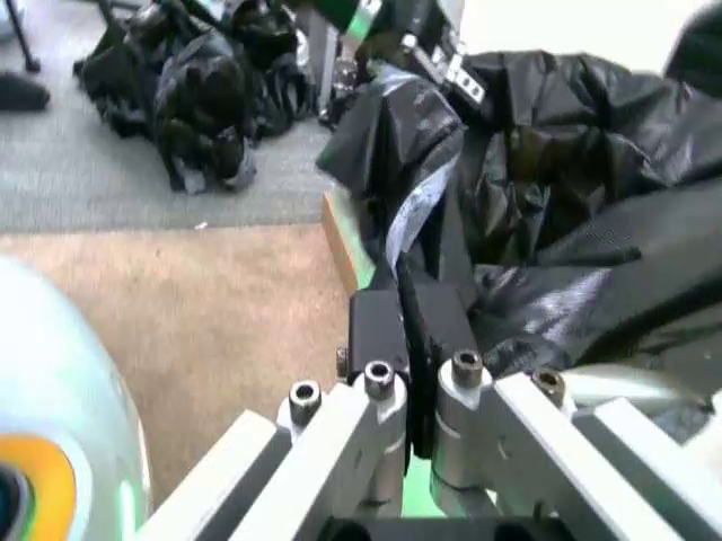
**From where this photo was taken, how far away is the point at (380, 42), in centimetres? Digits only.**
26.2

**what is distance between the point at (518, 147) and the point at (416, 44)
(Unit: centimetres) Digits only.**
9.6

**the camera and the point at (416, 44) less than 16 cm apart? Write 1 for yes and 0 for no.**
0

